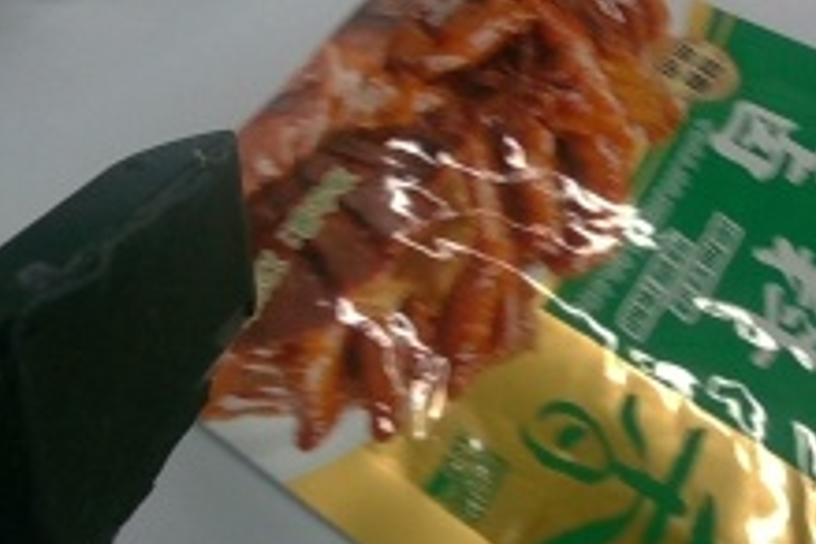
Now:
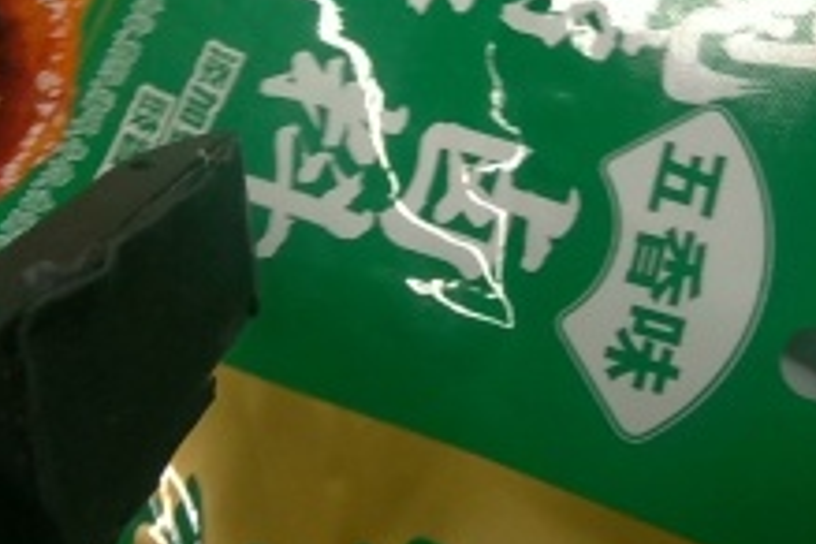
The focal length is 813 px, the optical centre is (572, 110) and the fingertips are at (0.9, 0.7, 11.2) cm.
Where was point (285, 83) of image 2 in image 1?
[770, 255]
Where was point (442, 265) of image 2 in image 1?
out of view
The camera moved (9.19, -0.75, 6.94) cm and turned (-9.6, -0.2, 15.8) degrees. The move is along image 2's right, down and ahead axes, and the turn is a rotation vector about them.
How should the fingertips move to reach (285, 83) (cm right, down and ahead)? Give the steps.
Match in image 1: (770, 255)
Lens distortion: small
Without the rotation = (770, 255) rotated by (9.6, 0.2, -15.8) degrees = (784, 60)
Disparity in x = 784 - 285 = 499 px
Pixels from centre = 784 - 572 = 212 px
Depth = (focal length · move right - pixels from centre · move ahead) / disparity = (813 · 9.19 - 212 · 6.94) / 499 = (7471.47 - 1471.28) / 499 = 6000.19 / 499 = 12.0 cm
Right of the camera = (x - centre x) · depth / focal length = (285 - 572) · 12.0 / 813 = -4.2 cm
Down from the camera = (y - centre y) · depth / focal length = (83 - 110) · 12.0 / 813 = -0.4 cm
Offset = (right, down, depth) - fingertips = (-4.2, -0.4, 12.0) - (0.9, 0.7, 11.2) = (-5.1, -1.1, 0.8) cm
Between the fingers? no
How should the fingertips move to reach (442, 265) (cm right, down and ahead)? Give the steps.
Match in image 1: out of view, so can't triangulate
Depth ≈ 10.7 cm
Right of the camera = (x - centre x) · depth / focal length = (442 - 572) · 10.7 / 813 = -1.7 cm
Down from the camera = (y - centre y) · depth / focal length = (265 - 110) · 10.7 / 813 = 2.0 cm
Offset = (right, down, depth) - fingertips = (-1.7, 2.0, 10.7) - (0.9, 0.7, 11.2) = (-2.6, 1.3, -0.5) cm
Between the fingers? maybe
